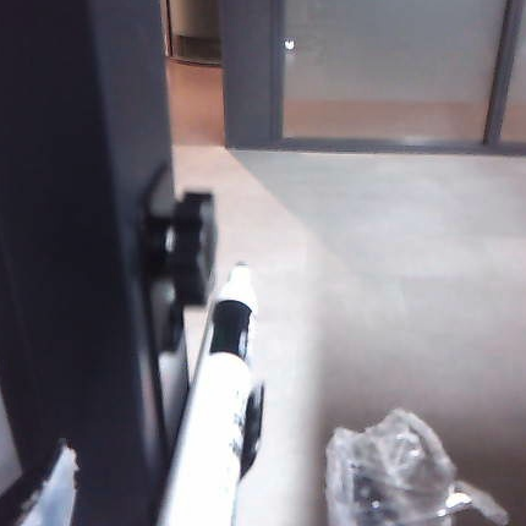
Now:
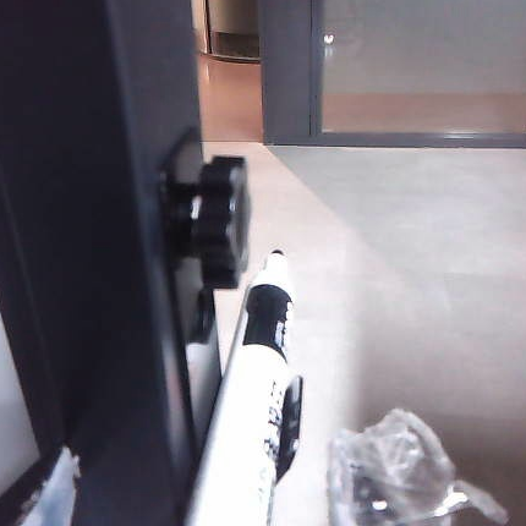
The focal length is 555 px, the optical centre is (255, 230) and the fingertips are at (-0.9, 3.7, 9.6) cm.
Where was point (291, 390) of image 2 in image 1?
[253, 398]
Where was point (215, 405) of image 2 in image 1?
[185, 410]
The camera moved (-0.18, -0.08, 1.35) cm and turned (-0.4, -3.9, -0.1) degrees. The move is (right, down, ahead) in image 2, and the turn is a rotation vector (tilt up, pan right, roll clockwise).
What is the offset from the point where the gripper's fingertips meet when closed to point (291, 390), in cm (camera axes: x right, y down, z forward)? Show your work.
In image 1: (253, 398)
Lens distortion: small
Without the rotation = (253, 398) rotated by (0.4, 3.9, 0.1) degrees = (291, 394)
Shift in y = 394 − 390 = 4 px, too small to triangulate
Depth by eye ≈ 12.3 cm
Right of the camera = (x − centre x) × depth ÷ focal length = (291 − 255) × 12.3 ÷ 555 = 0.8 cm
Down from the camera = (y − centre y) × depth ÷ focal length = (390 − 230) × 12.3 ÷ 555 = 3.5 cm
Offset = (right, down, depth) − fingertips = (0.8, 3.5, 12.3) − (-0.9, 3.7, 9.6) = (1.7, -0.2, 2.7) cm
Between the fingers? no
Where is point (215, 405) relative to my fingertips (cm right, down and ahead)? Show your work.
In image 1: (185, 410)
Lens distortion: small
Without the rotation = (185, 410) rotated by (0.4, 3.9, 0.1) degrees = (223, 405)
Shift in x = 223 − 215 = 8 px, too small to triangulate
Depth by eye ≈ 11.7 cm
Right of the camera = (x − centre x) × depth ÷ focal length = (215 − 255) × 11.7 ÷ 555 = -0.8 cm
Down from the camera = (y − centre y) × depth ÷ focal length = (405 − 230) × 11.7 ÷ 555 = 3.7 cm
Offset = (right, down, depth) − fingertips = (-0.8, 3.7, 11.7) − (-0.9, 3.7, 9.6) = (0.1, 0.0, 2.1) cm
Between the fingers? no
